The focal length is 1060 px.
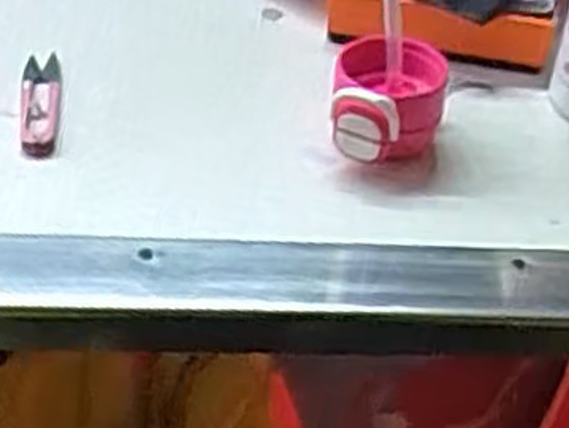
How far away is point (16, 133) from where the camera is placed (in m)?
0.619

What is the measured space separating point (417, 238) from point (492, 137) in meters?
0.115

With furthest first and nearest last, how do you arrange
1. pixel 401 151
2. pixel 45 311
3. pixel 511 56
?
pixel 511 56, pixel 401 151, pixel 45 311

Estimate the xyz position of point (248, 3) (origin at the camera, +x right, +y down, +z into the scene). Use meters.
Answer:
(-0.026, -0.149, 0.755)

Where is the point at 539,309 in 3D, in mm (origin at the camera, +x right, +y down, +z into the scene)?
(134, 51, 551)

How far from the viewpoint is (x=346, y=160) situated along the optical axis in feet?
2.032

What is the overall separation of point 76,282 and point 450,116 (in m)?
0.264

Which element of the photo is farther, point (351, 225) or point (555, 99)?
point (555, 99)

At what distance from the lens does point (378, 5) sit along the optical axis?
692 mm

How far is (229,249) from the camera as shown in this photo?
1.843ft

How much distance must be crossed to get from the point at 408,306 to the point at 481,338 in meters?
0.045

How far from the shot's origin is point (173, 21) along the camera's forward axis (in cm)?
75.9

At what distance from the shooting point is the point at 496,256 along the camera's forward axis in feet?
1.879

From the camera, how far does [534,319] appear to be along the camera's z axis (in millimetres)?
553

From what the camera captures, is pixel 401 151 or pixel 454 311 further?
pixel 401 151

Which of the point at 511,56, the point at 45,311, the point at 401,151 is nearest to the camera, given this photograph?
the point at 45,311

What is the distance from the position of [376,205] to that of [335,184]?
0.099ft

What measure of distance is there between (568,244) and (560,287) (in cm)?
3.6

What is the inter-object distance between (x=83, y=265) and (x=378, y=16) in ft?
0.881

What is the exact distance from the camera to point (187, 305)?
21.27 inches

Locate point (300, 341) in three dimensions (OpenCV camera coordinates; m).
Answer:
(0.008, 0.066, 0.549)

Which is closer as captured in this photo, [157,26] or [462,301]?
[462,301]

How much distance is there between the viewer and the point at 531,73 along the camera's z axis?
2.323ft
